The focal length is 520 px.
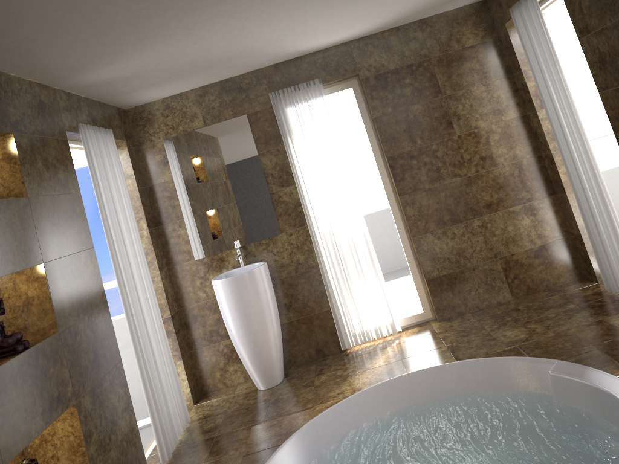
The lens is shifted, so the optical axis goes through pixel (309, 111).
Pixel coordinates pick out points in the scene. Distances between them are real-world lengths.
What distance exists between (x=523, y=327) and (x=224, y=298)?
7.20ft

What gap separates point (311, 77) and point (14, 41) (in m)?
2.52

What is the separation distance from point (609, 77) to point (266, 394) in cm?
324

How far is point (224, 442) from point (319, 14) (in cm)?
286

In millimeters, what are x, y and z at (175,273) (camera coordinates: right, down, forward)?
(-1141, 1383, 4454)

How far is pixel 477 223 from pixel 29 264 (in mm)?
3338

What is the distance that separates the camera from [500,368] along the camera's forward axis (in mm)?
2829

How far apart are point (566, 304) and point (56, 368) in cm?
342

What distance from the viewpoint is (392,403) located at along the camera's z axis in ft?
9.60

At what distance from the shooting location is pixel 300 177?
450 cm

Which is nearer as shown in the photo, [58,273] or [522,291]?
[58,273]

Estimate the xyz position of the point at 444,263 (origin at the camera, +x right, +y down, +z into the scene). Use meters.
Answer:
(1.13, 1.27, 4.38)

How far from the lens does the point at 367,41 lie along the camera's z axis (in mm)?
4621

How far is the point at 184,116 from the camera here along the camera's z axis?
15.1ft

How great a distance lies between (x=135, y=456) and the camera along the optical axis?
3.04m

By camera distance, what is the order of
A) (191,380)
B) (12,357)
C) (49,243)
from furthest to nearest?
(191,380), (49,243), (12,357)

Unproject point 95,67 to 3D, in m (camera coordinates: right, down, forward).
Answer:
(-1.35, -0.28, 3.30)

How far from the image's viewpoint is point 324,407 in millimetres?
3111

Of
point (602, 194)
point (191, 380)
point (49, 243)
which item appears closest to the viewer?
point (49, 243)

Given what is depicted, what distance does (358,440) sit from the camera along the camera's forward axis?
271cm

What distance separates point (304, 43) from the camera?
4.24 meters

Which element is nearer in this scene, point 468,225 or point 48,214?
point 48,214

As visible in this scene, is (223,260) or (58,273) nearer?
(58,273)
